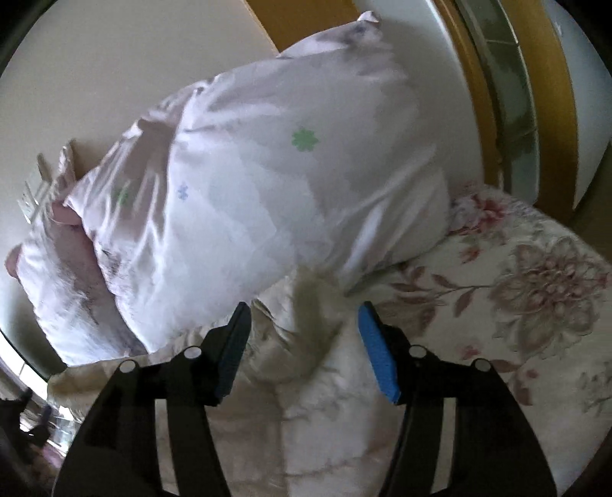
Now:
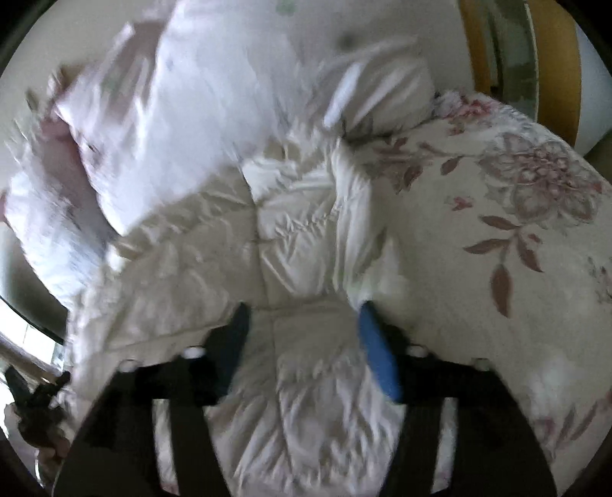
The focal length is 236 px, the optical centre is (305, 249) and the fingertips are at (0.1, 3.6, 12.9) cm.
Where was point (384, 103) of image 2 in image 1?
[403, 238]
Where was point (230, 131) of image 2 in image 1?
[250, 281]
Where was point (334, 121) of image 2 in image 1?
[354, 267]
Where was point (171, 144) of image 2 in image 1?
[191, 283]
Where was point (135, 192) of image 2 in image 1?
[156, 314]
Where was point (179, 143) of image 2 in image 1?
[199, 284]
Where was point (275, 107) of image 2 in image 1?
[296, 261]
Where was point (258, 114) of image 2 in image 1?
[279, 267]
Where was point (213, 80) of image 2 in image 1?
[231, 225]
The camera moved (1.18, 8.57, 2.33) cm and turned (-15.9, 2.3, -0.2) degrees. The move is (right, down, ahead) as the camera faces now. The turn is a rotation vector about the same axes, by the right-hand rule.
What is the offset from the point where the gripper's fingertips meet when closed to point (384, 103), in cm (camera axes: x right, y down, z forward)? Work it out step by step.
Same point in image 1: (403, 238)
Lens distortion: too large to triangulate
Depth by eye ~ 21.9 cm
Right of the camera ~ 9.0 cm
Down from the camera ~ -16.7 cm
From the fingertips = (right, down, depth) - fingertips = (9.0, -16.7, 21.9) - (0.1, 3.6, 12.9) = (8.9, -20.3, 9.0) cm
Between the fingers? no
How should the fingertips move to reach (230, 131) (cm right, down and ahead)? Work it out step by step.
Same point in image 1: (250, 281)
Lens distortion: too large to triangulate
Depth by eye ~ 20.6 cm
Right of the camera ~ -7.5 cm
Down from the camera ~ -11.9 cm
From the fingertips = (right, down, depth) - fingertips = (-7.5, -11.9, 20.6) - (0.1, 3.6, 12.9) = (-7.6, -15.5, 7.7) cm
Between the fingers? no
